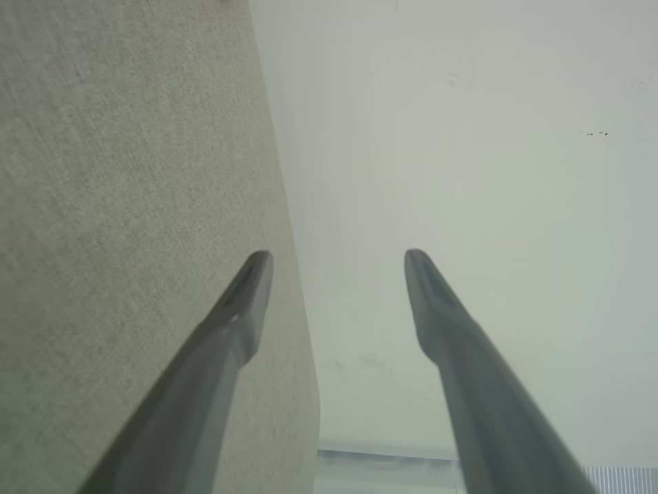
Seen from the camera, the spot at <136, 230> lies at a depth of 17.0 cm.
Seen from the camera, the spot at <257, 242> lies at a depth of 31.0 cm.
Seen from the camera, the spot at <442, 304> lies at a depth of 8.2 cm.
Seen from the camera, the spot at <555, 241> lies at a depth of 65.7 cm.
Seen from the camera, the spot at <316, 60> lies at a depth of 53.2 cm.
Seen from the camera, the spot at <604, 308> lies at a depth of 73.5 cm.
